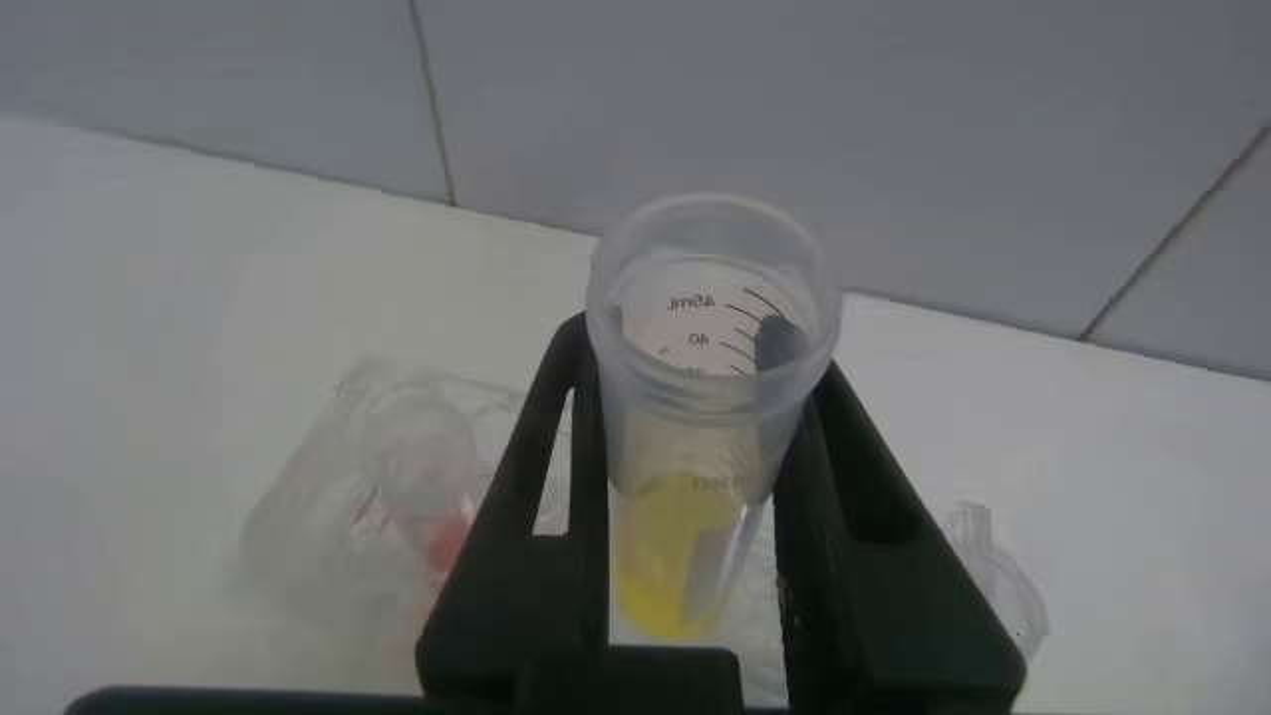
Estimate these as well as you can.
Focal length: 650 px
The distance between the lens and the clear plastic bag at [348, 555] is 11.0 in.
